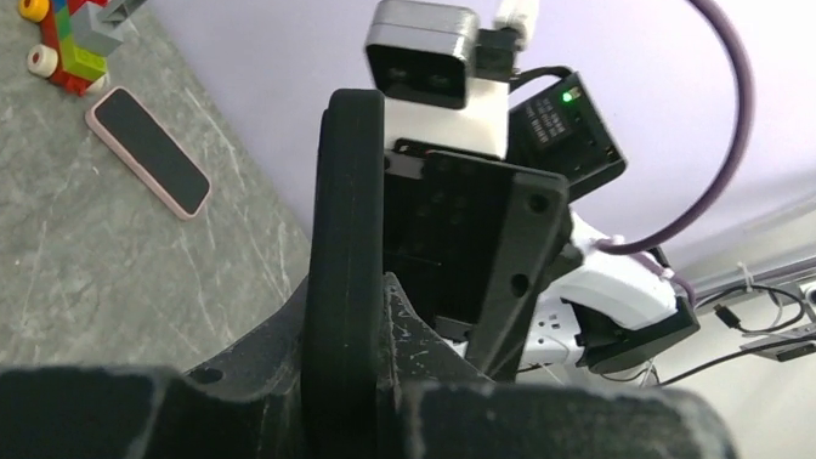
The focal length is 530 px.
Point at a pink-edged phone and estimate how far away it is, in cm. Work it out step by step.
Location: (124, 124)
Edge pixels: (101, 100), (203, 205)
Size in pixels = √((203 − 101)² + (205 − 100)²) = 146 px
Actual size ≈ 15.1 cm
Distance = focal length × actual size / size in pixels = 530 × 15.1 / 146 = 54.8 cm
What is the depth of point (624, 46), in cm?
68.6
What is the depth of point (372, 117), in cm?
10.2
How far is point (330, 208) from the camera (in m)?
0.093
